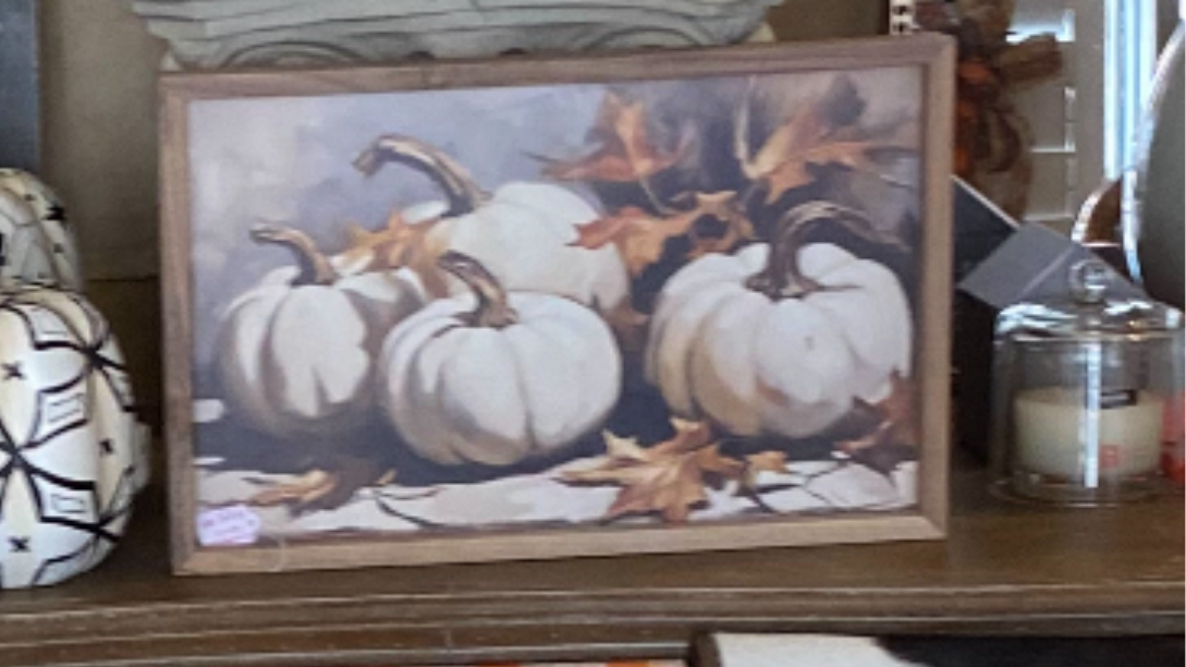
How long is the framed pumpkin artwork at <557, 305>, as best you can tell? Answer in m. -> Approximately 0.38 meters.
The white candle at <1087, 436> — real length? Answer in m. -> Approximately 0.07 meters.
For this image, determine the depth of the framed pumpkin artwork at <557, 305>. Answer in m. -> Approximately 1.58 meters.
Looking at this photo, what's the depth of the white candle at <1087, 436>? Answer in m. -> Approximately 1.66 meters.
